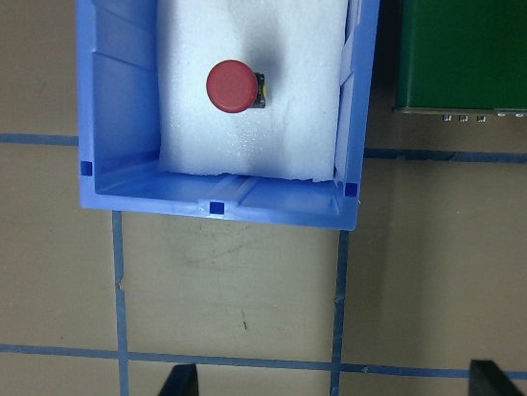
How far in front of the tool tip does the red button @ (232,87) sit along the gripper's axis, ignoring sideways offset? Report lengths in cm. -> Still 18.4 centimeters.
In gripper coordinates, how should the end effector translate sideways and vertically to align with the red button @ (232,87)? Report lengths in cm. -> Move 6.1 centimeters to the left and 13.1 centimeters up.
